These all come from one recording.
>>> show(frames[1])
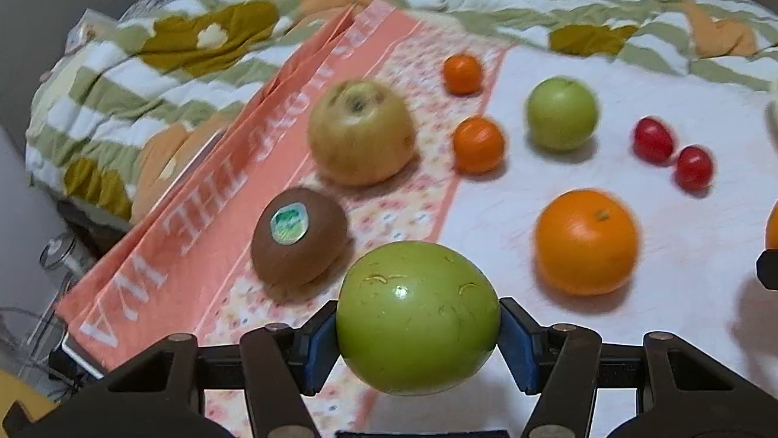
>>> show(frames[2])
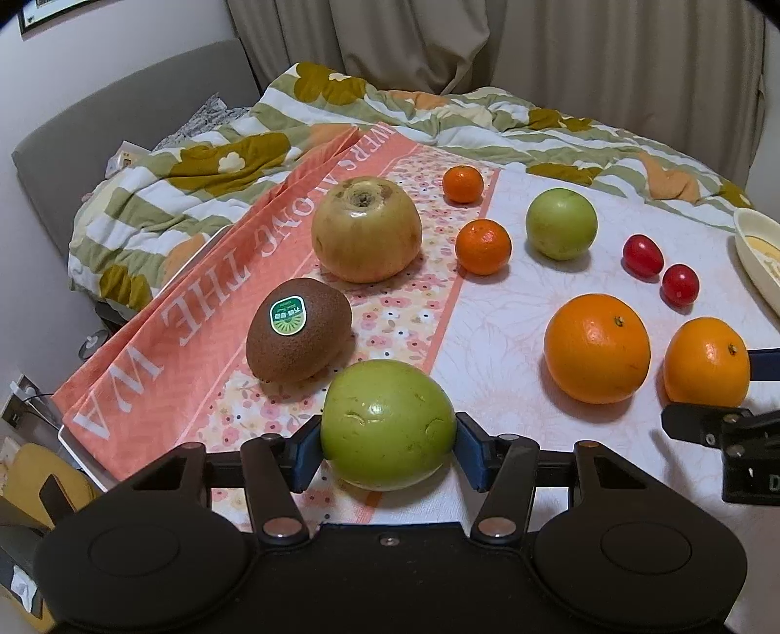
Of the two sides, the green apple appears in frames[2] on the right.
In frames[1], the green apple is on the right.
